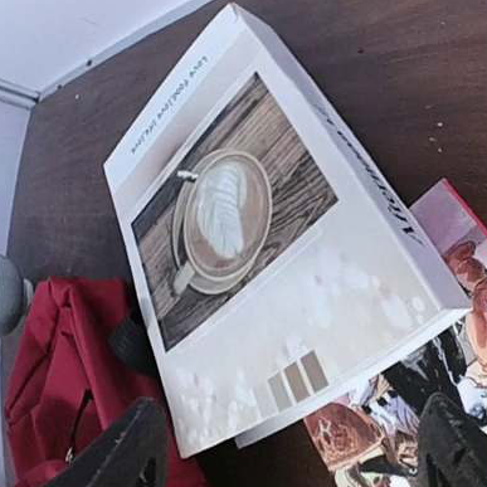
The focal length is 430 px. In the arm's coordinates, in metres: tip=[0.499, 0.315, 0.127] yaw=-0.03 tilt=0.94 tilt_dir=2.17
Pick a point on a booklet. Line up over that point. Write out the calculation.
Booklet: at (286, 273)
Where the gripper would land: (438, 369)
Gap right in the picture ≈ -0.048 m
Gap up in the picture ≈ 0.046 m
Picture right, in the arm's axes = (cos(yaw), sin(yaw)) = (cos(-0.03), sin(-0.03)) = (1.000, -0.030)
Picture up, in the arm's axes = (-sin(yaw), cos(yaw)) = (0.030, 1.000)
Move = gap right · picture right + gap up · picture up = -0.048 · (1.000, -0.030) + 0.046 · (0.030, 1.000) = (-0.047, 0.047) m
Goal = tip + move = (0.499, 0.315) + (-0.047, 0.047) = (0.452, 0.362) m
Distance to move = √((-0.047)² + 0.047²) = 0.066 m
Lined up before moving (within 0.02 m)? 0.066 ≥ 0.02, so no
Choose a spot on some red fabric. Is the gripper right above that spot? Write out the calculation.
Red fabric: at (66, 359)
Where the gripper would land: (438, 369)
Gap right in the picture ≈ -0.251 m
Gap up in the picture ≈ -0.009 m, ignoring height (the point only appears above the landing spot because of the viewpoint)
Picture right, in the arm's axes = (cos(yaw), sin(yaw)) = (cos(-0.03), sin(-0.03)) = (1.000, -0.030)
Picture up, in the arm's axes = (-sin(yaw), cos(yaw)) = (0.030, 1.000)
Move = gap right · picture right + gap up · picture up = -0.251 · (1.000, -0.030) + (-0.009) · (0.030, 1.000) = (-0.251, -0.001) m
Goal = tip + move = (0.499, 0.315) + (-0.251, -0.001) = (0.248, 0.314) m
Distance to move = √((-0.251)² + (-0.001)²) = 0.251 m
Lined up (within 0.02 m)? 0.251 ≥ 0.02, so no
